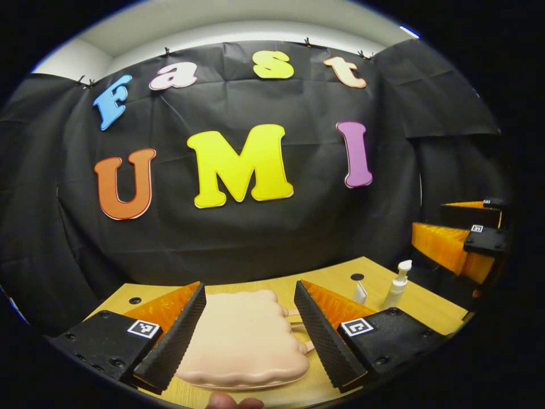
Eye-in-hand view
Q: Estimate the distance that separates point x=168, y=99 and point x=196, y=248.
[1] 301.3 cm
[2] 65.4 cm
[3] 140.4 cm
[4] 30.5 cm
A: [2]
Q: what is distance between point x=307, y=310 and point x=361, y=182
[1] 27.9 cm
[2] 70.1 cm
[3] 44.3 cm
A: [2]
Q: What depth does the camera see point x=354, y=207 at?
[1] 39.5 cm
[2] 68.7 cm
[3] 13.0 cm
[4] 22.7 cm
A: [2]
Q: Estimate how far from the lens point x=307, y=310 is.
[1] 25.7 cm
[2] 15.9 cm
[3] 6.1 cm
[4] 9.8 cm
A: [4]
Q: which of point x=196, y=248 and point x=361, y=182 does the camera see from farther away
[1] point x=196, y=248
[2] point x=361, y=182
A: [2]
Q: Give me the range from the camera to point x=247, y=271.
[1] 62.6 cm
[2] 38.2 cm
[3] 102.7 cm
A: [1]
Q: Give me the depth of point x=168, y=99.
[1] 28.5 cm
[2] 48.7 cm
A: [2]
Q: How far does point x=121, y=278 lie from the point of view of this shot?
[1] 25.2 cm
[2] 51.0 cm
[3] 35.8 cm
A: [2]
